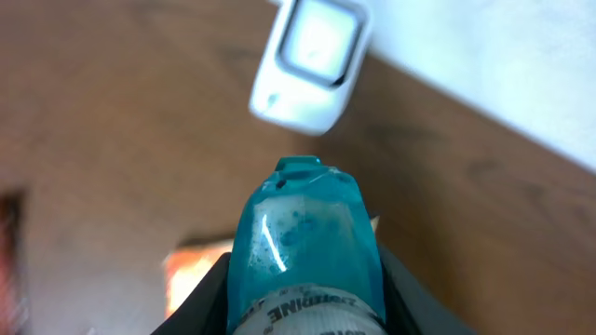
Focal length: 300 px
The picture puts the white barcode scanner at [312, 60] at a depth of 280 millimeters.
When the teal mouthwash bottle at [303, 236] and the point at [357, 139] are compared by distance to the camera, the closer is the teal mouthwash bottle at [303, 236].
For the point at [264, 204] versus the point at [414, 46], the deeper object is the point at [414, 46].
The actual distance between the teal mouthwash bottle at [303, 236] and the point at [391, 234] is close to 288 millimeters.
The z-distance from the camera to the point at [99, 35] is 316 millimeters.
The estimated depth of the point at [68, 21] from the camera is 312 millimeters.
